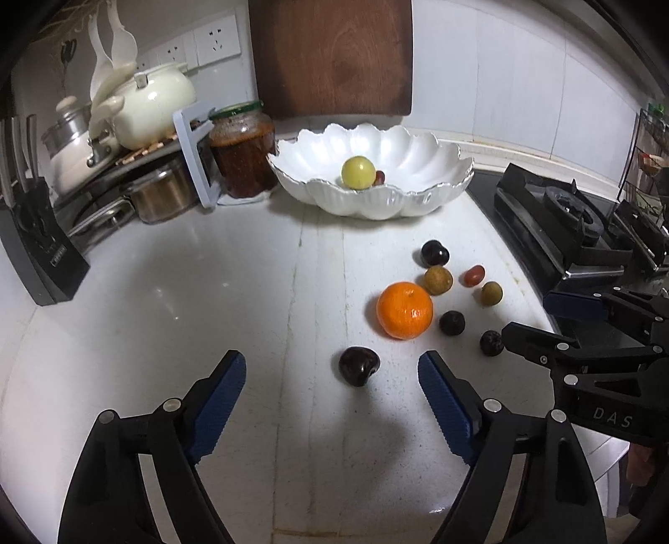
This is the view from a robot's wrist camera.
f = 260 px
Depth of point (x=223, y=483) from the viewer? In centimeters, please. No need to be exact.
approximately 13 centimeters
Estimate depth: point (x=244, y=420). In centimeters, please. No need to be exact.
approximately 16 centimeters
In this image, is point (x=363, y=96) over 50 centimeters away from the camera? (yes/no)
no
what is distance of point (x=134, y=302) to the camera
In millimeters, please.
approximately 246 millimeters
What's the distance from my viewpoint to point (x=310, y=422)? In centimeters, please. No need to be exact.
approximately 16 centimeters
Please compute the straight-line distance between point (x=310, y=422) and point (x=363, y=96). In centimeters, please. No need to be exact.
approximately 46 centimeters
